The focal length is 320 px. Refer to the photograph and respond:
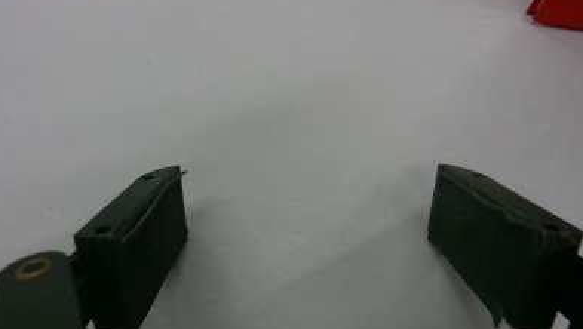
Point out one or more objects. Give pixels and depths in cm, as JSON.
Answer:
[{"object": "book", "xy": [570, 5], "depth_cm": 15.1}]

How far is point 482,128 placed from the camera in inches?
5.00

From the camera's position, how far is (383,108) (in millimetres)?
129

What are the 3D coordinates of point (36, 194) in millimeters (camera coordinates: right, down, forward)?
(-86, 10, 106)

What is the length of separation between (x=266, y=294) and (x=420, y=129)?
3.26 inches

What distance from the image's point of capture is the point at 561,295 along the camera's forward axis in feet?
0.194

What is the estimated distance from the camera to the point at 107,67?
0.439 ft

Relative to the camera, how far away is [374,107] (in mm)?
129

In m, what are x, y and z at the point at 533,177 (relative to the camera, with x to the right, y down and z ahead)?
(0.087, 0.005, 0.118)

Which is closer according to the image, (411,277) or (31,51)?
(411,277)

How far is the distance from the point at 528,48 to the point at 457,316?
13.0 cm

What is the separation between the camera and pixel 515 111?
5.20 inches

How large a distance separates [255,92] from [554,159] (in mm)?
116

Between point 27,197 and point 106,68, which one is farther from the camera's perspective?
point 106,68

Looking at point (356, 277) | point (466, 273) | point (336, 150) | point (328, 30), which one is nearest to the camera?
point (466, 273)

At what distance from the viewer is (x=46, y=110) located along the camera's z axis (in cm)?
12.2

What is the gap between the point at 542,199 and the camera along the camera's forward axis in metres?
0.114

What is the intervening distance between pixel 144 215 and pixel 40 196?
0.067 m
